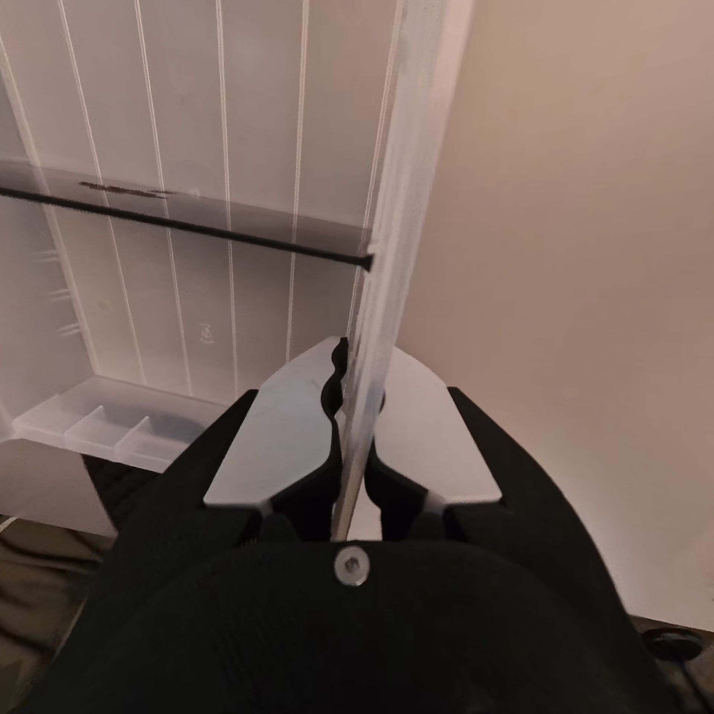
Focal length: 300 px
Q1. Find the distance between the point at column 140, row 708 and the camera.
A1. 37 mm

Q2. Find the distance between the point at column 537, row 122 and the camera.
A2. 118 mm

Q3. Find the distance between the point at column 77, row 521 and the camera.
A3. 325 mm

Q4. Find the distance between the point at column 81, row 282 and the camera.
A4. 184 mm

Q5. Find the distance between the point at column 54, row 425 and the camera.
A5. 180 mm

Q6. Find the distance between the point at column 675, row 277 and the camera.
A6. 135 mm

